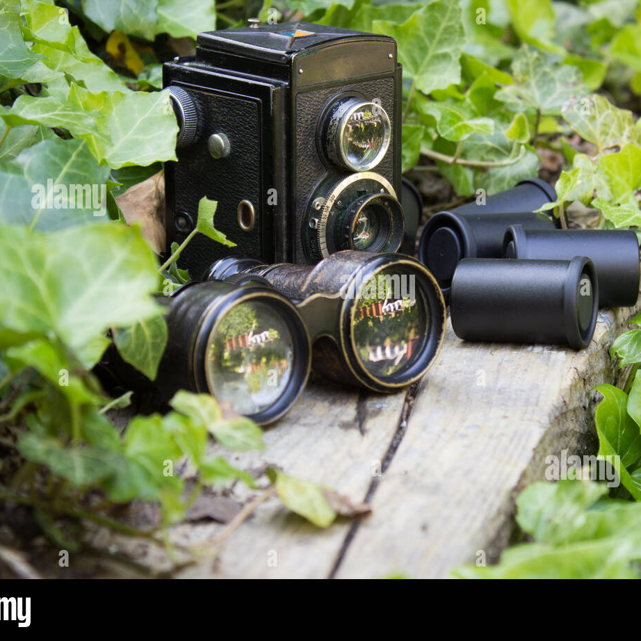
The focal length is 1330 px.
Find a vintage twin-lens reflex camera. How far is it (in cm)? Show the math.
Location: (287, 144)
Opposite edges: (251, 254), (325, 26)
Size in the image = sqrt((325 - 251)**2 + (254 - 26)**2) = 240 px
Real size ~ 10.7 cm
Depth = focal length * real size / size in the image = 1330 * 10.7 / 240 = 59.3 cm
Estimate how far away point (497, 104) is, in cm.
77.7
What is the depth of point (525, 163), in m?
0.738
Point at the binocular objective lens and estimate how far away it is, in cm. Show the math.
Location: (249, 357)
Opposite edges: (242, 413), (256, 301)
Size in the image = sqrt((256 - 242)**2 + (413 - 301)**2) = 113 px
Real size ~ 4.4 cm
Depth = focal length * real size / size in the image = 1330 * 4.4 / 113 = 51.8 cm
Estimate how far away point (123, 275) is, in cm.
42.5
